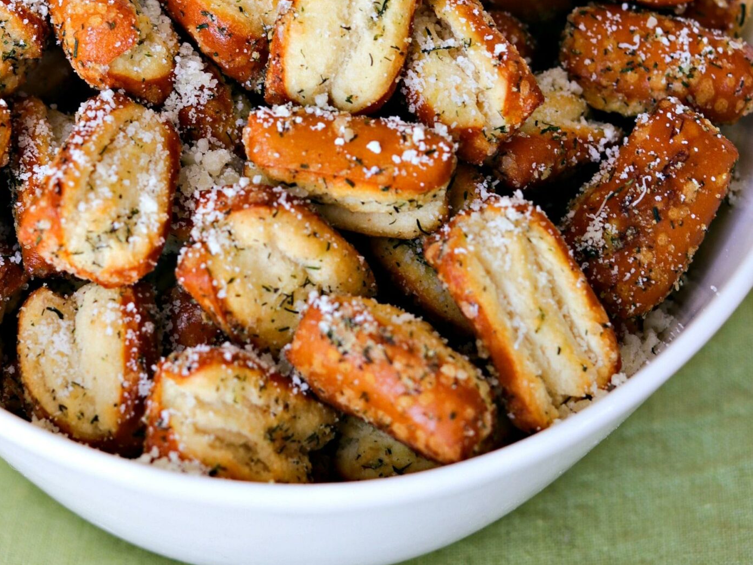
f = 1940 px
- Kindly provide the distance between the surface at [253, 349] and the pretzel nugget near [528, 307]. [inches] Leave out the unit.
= 1.4
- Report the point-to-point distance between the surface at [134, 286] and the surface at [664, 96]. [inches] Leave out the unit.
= 3.2
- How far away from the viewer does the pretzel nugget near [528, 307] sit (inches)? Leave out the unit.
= 9.9
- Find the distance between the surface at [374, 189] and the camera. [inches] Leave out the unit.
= 9.9
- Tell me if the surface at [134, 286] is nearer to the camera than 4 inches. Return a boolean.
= false
